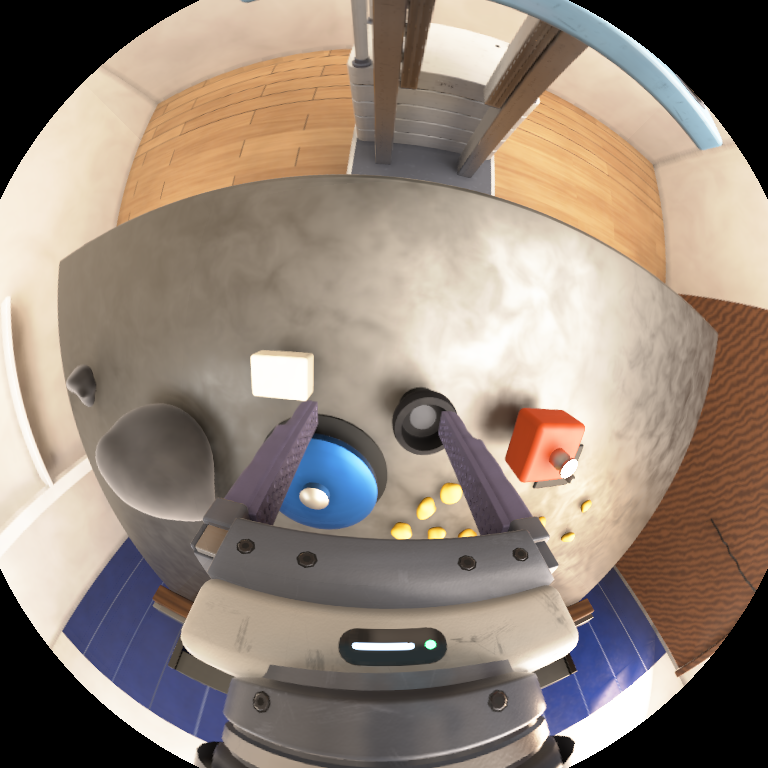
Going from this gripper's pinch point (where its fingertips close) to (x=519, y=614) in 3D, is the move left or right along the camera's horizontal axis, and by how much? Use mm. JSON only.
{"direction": "right", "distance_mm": 31}

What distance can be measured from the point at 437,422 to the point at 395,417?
0.202 ft

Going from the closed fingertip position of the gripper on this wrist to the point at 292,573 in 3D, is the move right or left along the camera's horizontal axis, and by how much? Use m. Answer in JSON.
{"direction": "left", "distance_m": 0.016}

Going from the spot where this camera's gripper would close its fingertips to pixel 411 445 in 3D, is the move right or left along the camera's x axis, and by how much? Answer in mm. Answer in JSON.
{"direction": "right", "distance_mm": 35}

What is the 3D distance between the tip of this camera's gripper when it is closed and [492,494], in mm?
94

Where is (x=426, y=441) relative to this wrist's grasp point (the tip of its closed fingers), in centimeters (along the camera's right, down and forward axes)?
(5.5, 4.8, 13.8)

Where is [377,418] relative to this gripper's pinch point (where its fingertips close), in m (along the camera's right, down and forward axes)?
(-0.006, 0.023, 0.172)

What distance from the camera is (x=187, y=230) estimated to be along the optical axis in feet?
0.818

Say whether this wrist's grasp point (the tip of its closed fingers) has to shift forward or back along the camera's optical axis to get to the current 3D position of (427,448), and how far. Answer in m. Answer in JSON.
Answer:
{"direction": "forward", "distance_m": 0.123}

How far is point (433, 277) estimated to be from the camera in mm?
286

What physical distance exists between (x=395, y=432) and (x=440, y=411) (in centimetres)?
6.4

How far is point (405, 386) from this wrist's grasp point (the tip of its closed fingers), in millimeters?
163

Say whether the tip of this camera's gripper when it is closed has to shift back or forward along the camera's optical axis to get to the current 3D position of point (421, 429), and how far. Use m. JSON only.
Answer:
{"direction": "forward", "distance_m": 0.143}

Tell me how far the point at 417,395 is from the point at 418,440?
2.61 inches

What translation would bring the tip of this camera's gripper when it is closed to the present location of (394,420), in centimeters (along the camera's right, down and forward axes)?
(1.4, 1.7, 11.2)

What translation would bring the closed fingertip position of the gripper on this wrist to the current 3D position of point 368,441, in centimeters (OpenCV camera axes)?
(-1.8, 5.6, 17.6)

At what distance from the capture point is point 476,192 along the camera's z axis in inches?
9.88

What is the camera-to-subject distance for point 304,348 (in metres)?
0.309

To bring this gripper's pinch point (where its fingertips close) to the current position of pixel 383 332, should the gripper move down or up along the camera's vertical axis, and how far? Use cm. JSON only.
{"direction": "up", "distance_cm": 8.4}

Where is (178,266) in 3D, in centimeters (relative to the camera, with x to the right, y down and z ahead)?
(-30.3, -17.3, 26.5)
